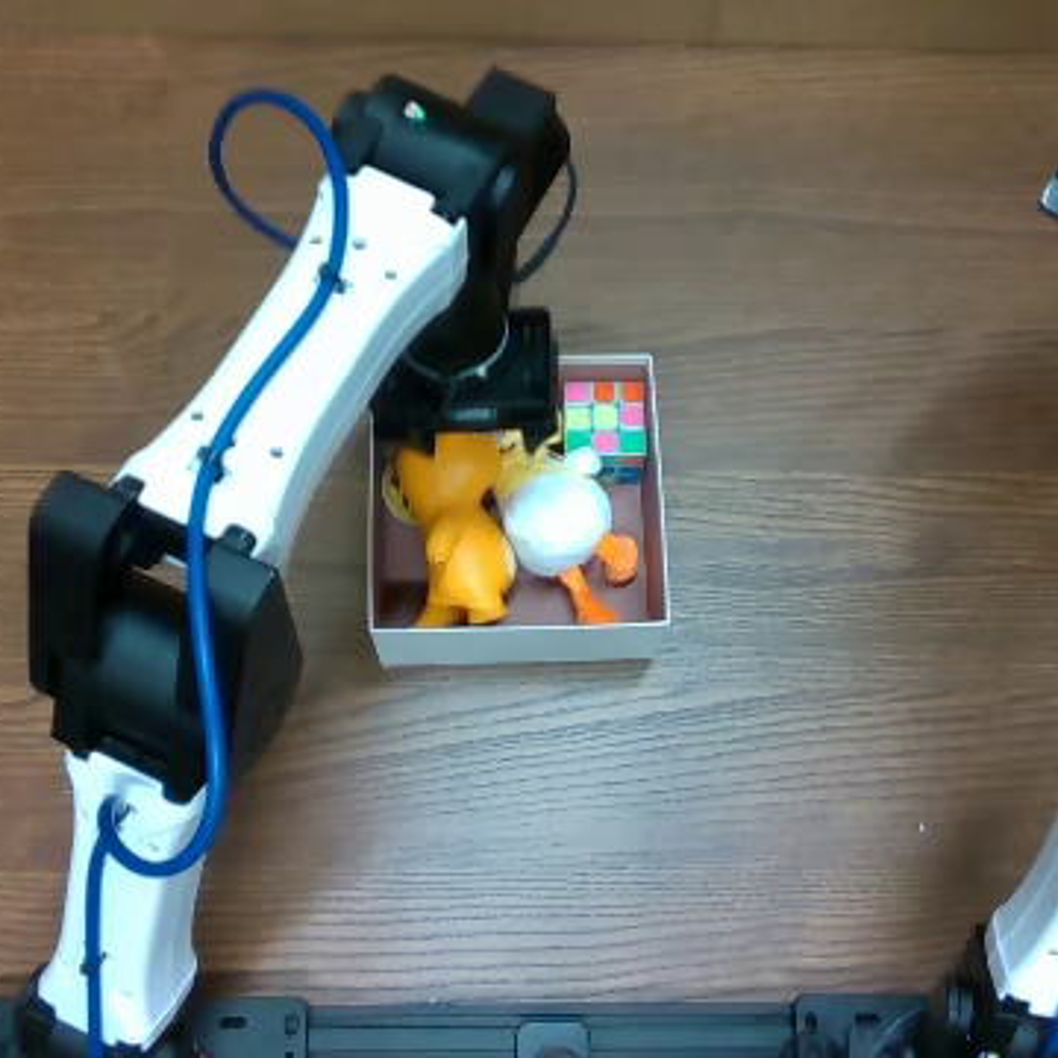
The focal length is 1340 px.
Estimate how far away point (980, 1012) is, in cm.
71.3
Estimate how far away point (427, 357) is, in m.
0.69
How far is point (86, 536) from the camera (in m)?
0.48
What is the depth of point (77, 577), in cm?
49.3
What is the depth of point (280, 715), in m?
0.57
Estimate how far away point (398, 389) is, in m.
0.73
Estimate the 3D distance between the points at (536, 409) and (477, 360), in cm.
5.8
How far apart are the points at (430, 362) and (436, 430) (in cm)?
5.5
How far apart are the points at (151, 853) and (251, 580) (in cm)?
17.0
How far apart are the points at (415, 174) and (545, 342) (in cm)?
19.1
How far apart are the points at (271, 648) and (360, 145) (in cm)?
21.6
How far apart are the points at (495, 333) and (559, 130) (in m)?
0.11
